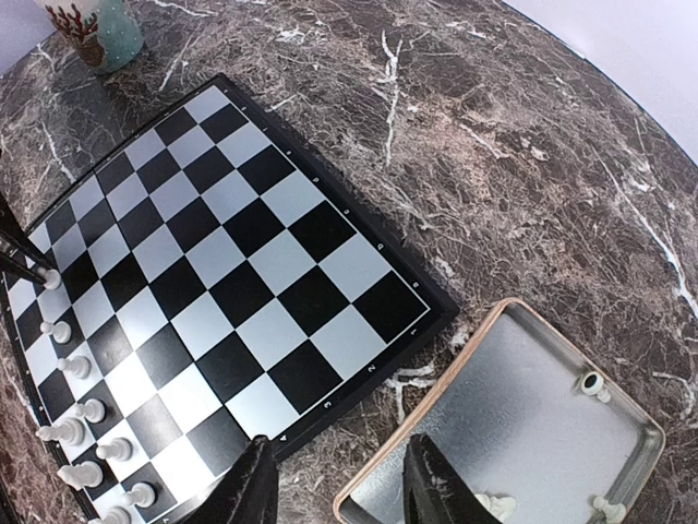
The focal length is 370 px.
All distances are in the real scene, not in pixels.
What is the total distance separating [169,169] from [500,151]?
255mm

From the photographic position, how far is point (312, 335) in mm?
210

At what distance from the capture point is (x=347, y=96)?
0.293m

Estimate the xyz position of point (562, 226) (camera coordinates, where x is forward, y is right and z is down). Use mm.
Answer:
(241, 164, -27)

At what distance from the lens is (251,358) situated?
20.8 centimetres

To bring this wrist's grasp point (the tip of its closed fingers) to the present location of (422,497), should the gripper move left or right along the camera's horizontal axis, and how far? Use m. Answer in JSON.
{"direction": "right", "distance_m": 0.019}

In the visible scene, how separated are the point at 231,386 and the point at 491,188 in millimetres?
221

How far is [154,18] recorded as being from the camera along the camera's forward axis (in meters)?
0.375

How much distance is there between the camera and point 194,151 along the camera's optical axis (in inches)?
10.34

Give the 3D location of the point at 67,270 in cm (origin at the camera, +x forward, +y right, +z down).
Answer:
(23.6, -20.9, 0.6)

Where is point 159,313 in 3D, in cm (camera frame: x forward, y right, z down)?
(22.0, -11.5, 3.3)

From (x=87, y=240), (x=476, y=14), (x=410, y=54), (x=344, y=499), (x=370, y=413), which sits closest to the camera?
(x=344, y=499)

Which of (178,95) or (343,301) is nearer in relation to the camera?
(343,301)

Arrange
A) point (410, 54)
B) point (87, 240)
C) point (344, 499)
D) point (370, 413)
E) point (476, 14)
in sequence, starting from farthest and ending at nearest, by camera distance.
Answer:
point (476, 14) > point (410, 54) > point (87, 240) > point (370, 413) > point (344, 499)

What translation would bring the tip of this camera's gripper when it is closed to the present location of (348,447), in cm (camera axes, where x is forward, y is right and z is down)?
(10.9, 0.5, 5.6)

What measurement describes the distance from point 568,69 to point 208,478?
1.522 ft

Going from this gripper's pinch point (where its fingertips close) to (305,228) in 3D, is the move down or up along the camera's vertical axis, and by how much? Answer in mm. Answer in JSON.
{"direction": "up", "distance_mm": 73}

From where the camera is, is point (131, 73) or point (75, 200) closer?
point (75, 200)

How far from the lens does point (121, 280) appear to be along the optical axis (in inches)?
9.03

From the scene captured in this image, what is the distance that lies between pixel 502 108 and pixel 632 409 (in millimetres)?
256

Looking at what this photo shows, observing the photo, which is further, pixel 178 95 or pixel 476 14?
pixel 476 14

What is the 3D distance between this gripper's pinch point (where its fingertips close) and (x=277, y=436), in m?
0.113

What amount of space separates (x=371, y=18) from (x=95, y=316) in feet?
1.227

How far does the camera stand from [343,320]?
212 millimetres

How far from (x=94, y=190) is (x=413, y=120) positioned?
0.878ft

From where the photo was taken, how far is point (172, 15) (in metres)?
0.371

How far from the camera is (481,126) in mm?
275
